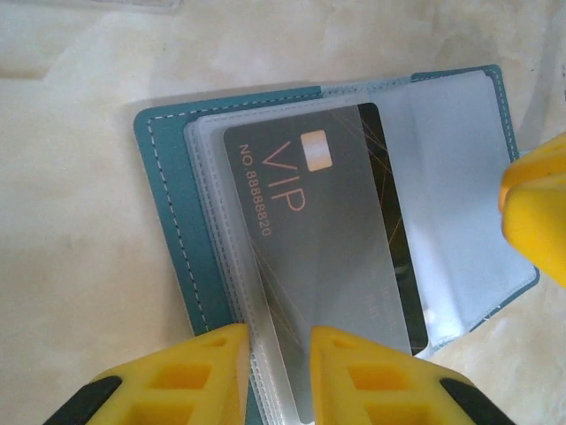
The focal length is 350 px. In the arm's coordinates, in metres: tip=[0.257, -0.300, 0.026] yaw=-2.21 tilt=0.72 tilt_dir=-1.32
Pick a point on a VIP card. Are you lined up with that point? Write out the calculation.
VIP card: at (309, 257)
Going straight down, the gripper lands at: (276, 340)
Offset right in the picture ≈ 0.009 m
Offset up in the picture ≈ 0.023 m
Picture right, in the arm's axes = (cos(yaw), sin(yaw)) = (cos(-2.21), sin(-2.21)) = (-0.597, -0.803)
Picture up, in the arm's axes = (-sin(yaw), cos(yaw)) = (0.803, -0.597)
Move = offset right · picture right + offset up · picture up = 0.009 · (-0.597, -0.803) + 0.023 · (0.803, -0.597) = (0.013, -0.021) m
Goal = tip + move = (0.257, -0.300) + (0.013, -0.021) = (0.270, -0.321) m
Length of the move = √(0.013² + (-0.021)²) = 0.025 m
Lined up (within 0.02 m)? 0.025 ≥ 0.02, so no
